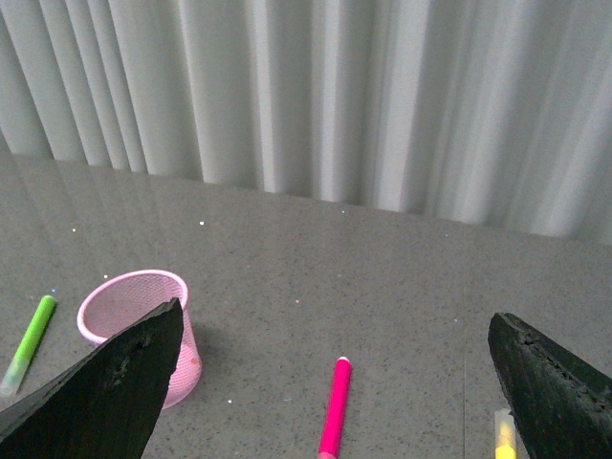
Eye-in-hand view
### How far does the TCP still need to travel forward to reach the level of the pink pen at (336, 407)? Answer in a sentence.
The gripper's remaining advance to be level with the pink pen at (336, 407) is 14.1 cm.

### How far does the TCP still need to travel forward to reach the level of the cup at (184, 373)? Answer in a sentence.
The gripper's remaining advance to be level with the cup at (184, 373) is 16.3 cm.

### what correction lines the end effector up with the pink pen at (336, 407)? horizontal and vertical
Answer in a sentence.
The planar move that aligns the end effector with the pink pen at (336, 407) is 1.9 cm to the right and 23.5 cm down.

### Sideways, where's the cup at (184, 373) compared to the fingertips? Answer in a sentence.
The left/right gap between the gripper fingers and the cup at (184, 373) measures 12.1 cm to the left.

